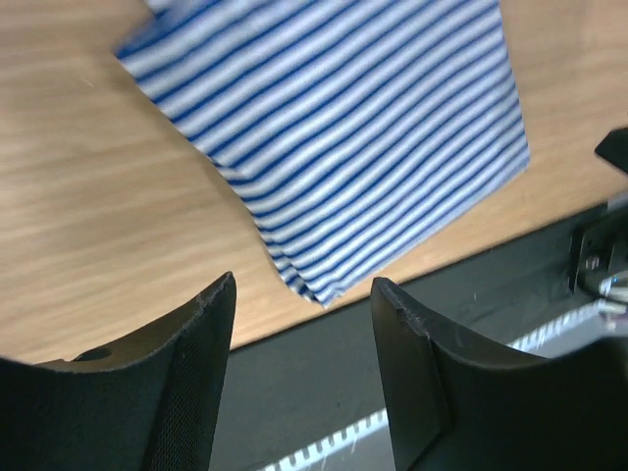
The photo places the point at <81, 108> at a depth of 16 centimeters.
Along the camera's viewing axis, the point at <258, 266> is 22 centimeters out.
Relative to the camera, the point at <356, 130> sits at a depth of 19 centimeters.
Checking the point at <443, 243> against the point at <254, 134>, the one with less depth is the point at <254, 134>.
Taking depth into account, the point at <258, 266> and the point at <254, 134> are 8 centimeters apart.
